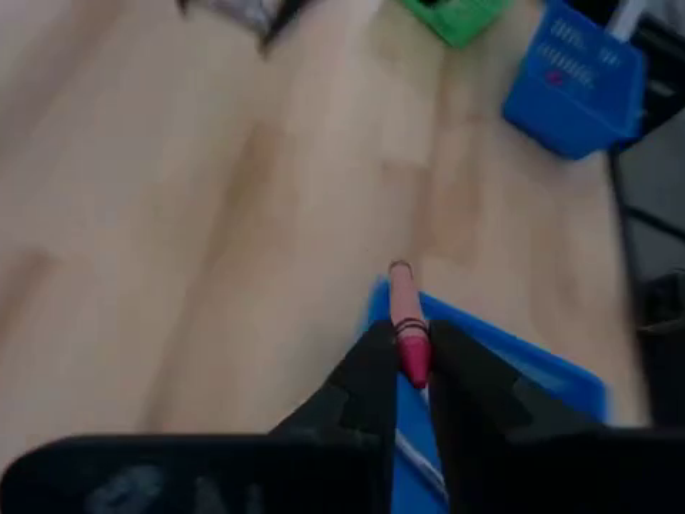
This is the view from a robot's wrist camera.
Am I right that point (132, 157) is closer to the camera than the red-pink crayon at (407, 317), or not? True or false? -> false
So how far away from us is point (344, 53) in this picture, in millimeters? -> 391 mm
please estimate depth for point (151, 242)
I need it in millimeters. -> 266 mm
How far off is point (227, 84) from whoever took this picture, in millimeters? -> 333 mm
What's farther from the viewpoint: point (96, 260) or point (246, 213)? -> point (246, 213)
How far back from the lens is point (166, 246), in millimeters? -> 268 mm
Not the pixel distance, the real one: how far is the red-pink crayon at (407, 317) from point (96, 260), in millimeters? -> 204 mm
